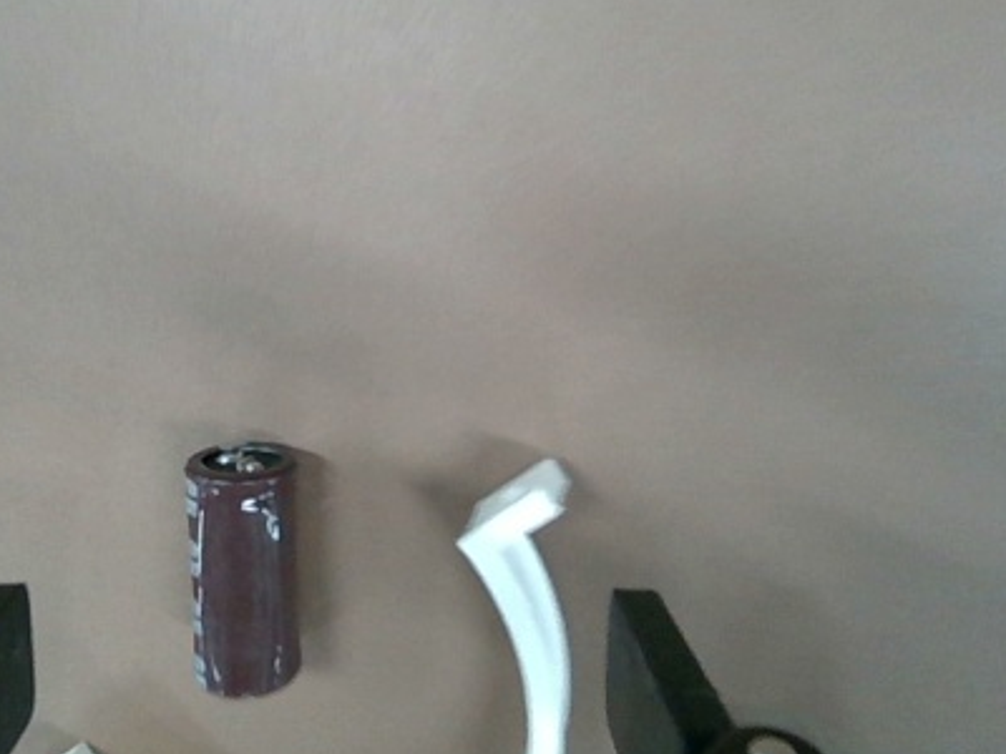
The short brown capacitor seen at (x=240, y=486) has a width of 2.7 cm.
